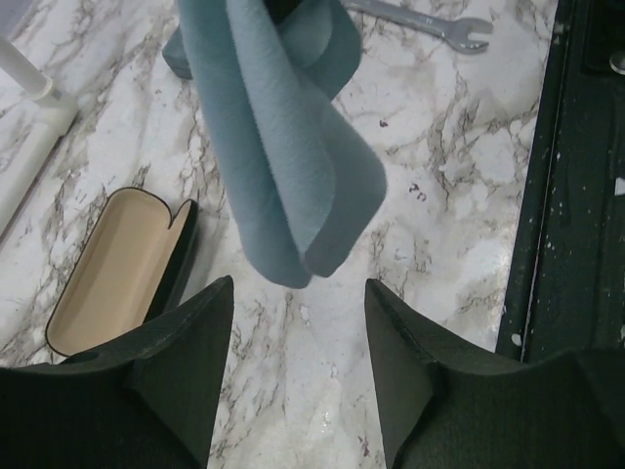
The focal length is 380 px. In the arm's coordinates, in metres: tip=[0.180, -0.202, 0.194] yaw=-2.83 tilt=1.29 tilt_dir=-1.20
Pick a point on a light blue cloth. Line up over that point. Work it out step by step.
Light blue cloth: pixel (305, 181)
Spot straight below the gripper: (298, 287)
Offset right in the image ≈ 0.016 m
Offset up in the image ≈ 0.007 m
Image right, in the arm's axes = (cos(yaw), sin(yaw)) = (cos(-2.83), sin(-2.83)) = (-0.952, -0.307)
Image up, in the arm's axes = (-sin(yaw), cos(yaw)) = (0.307, -0.952)
Move = offset right × image right + offset up × image up = 0.016 × (-0.952, -0.307) + 0.007 × (0.307, -0.952) = (-0.013, -0.012) m
Target = tip + move = (0.180, -0.202) + (-0.013, -0.012) = (0.167, -0.214) m
Length of the move = √((-0.013)² + (-0.012)²) = 0.018 m
Lined up already (within 0.02 m)? 0.018 < 0.02, so yes
